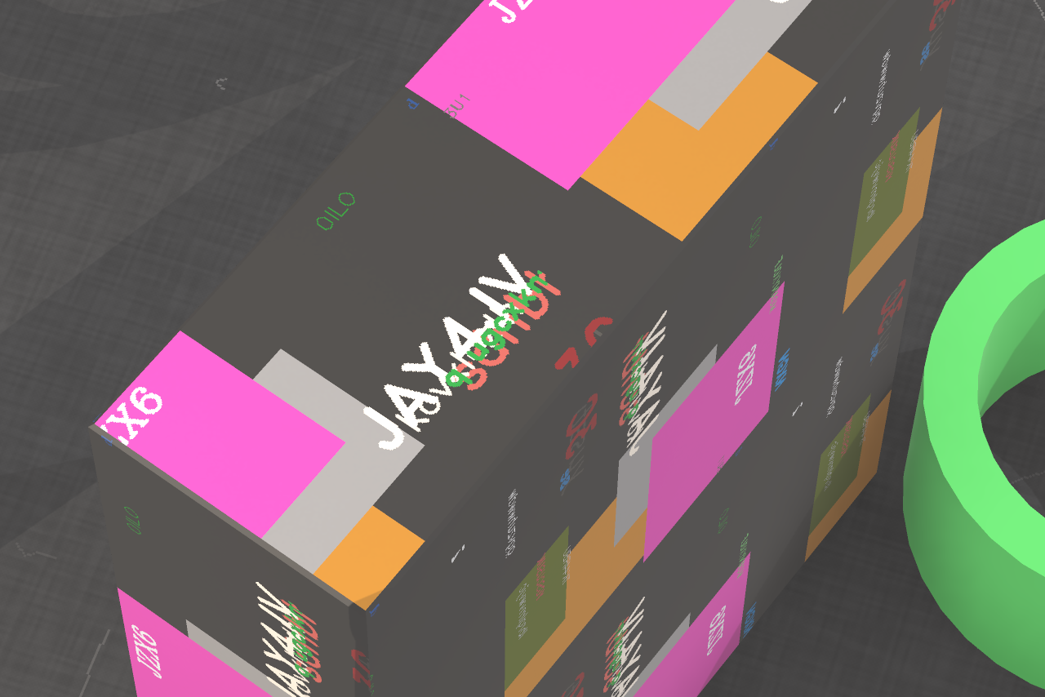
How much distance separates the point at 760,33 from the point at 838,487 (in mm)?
196

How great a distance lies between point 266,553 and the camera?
0.635m

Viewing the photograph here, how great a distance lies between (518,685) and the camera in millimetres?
727

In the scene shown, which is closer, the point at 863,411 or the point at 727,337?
the point at 727,337

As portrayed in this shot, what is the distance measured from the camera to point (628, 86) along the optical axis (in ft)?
2.222

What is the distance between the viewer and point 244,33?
940mm

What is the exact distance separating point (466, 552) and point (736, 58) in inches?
3.88

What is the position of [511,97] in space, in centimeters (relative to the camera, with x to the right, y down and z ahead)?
(-0.2, -4.3, 67.6)

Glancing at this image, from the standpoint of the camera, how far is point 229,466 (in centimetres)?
64.0

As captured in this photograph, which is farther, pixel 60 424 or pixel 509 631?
pixel 60 424

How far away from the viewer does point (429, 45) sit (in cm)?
93.9

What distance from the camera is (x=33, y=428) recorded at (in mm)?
887

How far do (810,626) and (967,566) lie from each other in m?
0.042

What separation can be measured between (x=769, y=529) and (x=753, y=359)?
3.67 inches

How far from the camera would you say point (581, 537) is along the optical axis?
0.707m

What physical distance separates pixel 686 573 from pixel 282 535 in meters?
0.168

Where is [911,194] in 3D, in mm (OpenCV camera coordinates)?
(75, -30, 771)

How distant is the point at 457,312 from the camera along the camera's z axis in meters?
0.655

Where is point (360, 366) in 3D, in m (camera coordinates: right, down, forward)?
(-0.026, 0.003, 0.650)

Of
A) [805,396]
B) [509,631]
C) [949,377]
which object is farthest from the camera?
[949,377]

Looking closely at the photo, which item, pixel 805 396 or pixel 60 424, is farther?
pixel 60 424

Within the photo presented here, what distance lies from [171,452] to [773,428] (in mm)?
175

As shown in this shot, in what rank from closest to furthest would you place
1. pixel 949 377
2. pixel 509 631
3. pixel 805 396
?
1. pixel 509 631
2. pixel 805 396
3. pixel 949 377
